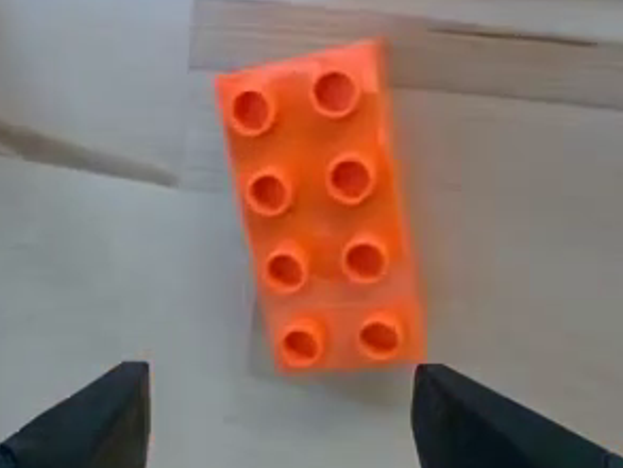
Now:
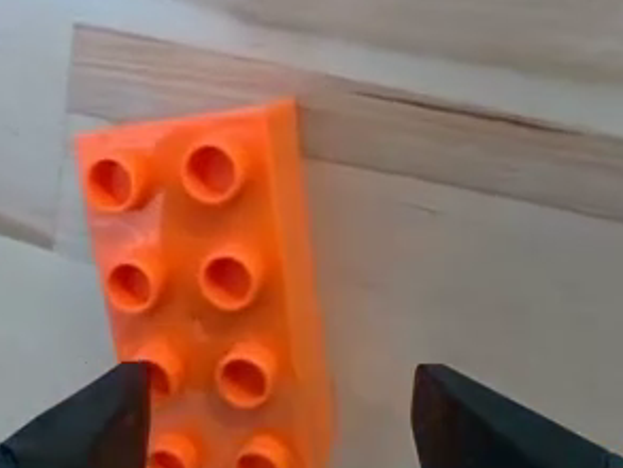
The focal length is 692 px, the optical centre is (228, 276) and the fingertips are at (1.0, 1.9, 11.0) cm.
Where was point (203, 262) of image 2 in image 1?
[328, 167]
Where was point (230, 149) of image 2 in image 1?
[350, 73]
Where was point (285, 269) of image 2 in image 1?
[392, 170]
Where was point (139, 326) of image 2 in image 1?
[273, 228]
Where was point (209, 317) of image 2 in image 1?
[332, 213]
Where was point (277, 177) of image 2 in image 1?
[381, 96]
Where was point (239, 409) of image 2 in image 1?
[363, 285]
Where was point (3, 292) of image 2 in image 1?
[132, 227]
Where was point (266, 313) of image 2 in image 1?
[381, 205]
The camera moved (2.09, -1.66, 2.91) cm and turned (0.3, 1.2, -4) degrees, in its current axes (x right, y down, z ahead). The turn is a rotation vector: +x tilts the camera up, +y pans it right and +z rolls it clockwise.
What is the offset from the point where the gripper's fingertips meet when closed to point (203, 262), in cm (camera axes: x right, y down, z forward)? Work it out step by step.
In image 1: (328, 167)
Lens distortion: small
Corrected for the turn = (328, 167) rotated by (-0.3, -1.2, 4) degrees = (320, 178)
Disparity in x = 320 − 203 = 117 px
Pixels from centre = 320 − 228 = 92 px
Depth = (focal length × move right − pixels from centre × move ahead) ÷ disparity = (692 × 2.09 − 92 × 2.91) ÷ 117 = (1446.28 − 267.72) ÷ 117 = 1178.56 ÷ 117 = 10.1 cm
Right of the camera = (x − centre x) × depth ÷ focal length = (203 − 228) × 10.1 ÷ 692 = -0.4 cm
Down from the camera = (y − centre y) × depth ÷ focal length = (262 − 276) × 10.1 ÷ 692 = -0.2 cm
From the fingertips = (right, down, depth) − fingertips = (-0.4, -0.2, 10.1) − (1.0, 1.9, 11.0) = (-1.4, -2.1, -0.9) cm
Would the fingertips close on that exact spot? no
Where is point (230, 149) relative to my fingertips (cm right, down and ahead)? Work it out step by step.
In image 1: (350, 73)
Lens distortion: small
Corrected for the turn = (350, 73) rotated by (-0.3, -1.2, 4) degrees = (349, 86)
Disparity in x = 349 − 230 = 119 px
Pixels from centre = 349 − 228 = 121 px
Depth = (focal length × move right − pixels from centre × move ahead) ÷ disparity = (692 × 2.09 − 121 × 2.91) ÷ 119 = (1446.28 − 352.11) ÷ 119 = 1094.17 ÷ 119 = 9.2 cm
Right of the camera = (x − centre x) × depth ÷ focal length = (230 − 228) × 9.2 ÷ 692 = 0.0 cm
Down from the camera = (y − centre y) × depth ÷ focal length = (149 − 276) × 9.2 ÷ 692 = -1.7 cm
From the fingertips = (right, down, depth) − fingertips = (0.0, -1.7, 9.2) − (1.0, 1.9, 11.0) = (-1.0, -3.6, -1.8) cm
Would the fingertips close on that exact spot? no
